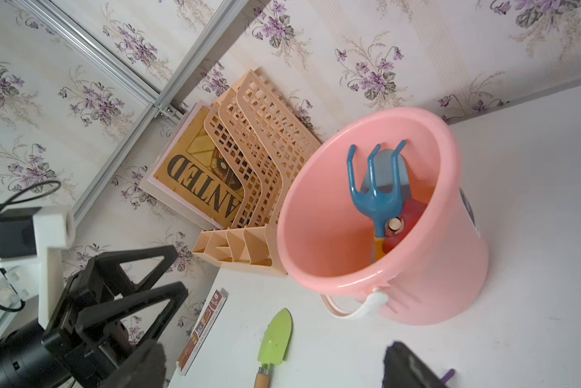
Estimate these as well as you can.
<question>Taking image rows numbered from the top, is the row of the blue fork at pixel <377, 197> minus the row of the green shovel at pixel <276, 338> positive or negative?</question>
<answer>negative</answer>
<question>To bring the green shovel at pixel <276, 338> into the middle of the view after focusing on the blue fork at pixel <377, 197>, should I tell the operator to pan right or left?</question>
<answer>left</answer>
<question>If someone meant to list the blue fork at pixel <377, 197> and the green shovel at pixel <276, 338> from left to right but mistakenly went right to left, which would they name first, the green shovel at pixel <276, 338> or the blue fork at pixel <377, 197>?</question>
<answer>the blue fork</answer>
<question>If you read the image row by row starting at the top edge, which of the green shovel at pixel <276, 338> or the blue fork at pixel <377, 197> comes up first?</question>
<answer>the blue fork</answer>
